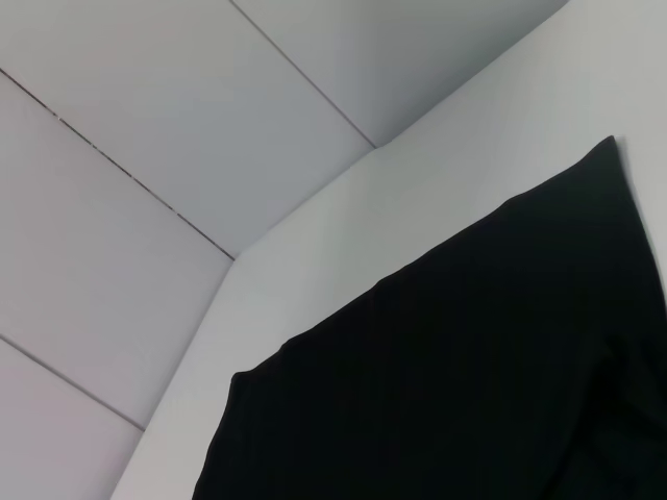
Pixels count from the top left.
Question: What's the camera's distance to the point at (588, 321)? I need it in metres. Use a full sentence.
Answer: Relative to the camera, the point at (588, 321) sits at a depth of 0.41 m.

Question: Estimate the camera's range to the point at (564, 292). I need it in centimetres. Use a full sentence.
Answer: From the viewpoint of this photo, the point at (564, 292) is 45 cm away.

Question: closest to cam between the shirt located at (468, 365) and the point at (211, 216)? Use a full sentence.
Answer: For the shirt located at (468, 365) versus the point at (211, 216), closer to the camera is the shirt located at (468, 365).

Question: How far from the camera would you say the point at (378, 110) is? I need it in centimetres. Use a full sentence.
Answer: The camera is separated from the point at (378, 110) by 99 cm.

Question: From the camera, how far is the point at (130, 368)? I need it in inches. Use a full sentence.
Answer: The camera is separated from the point at (130, 368) by 40 in.

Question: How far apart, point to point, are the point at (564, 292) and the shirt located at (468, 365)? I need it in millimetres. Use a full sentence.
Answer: The Euclidean distance from the point at (564, 292) to the shirt located at (468, 365) measures 88 mm.

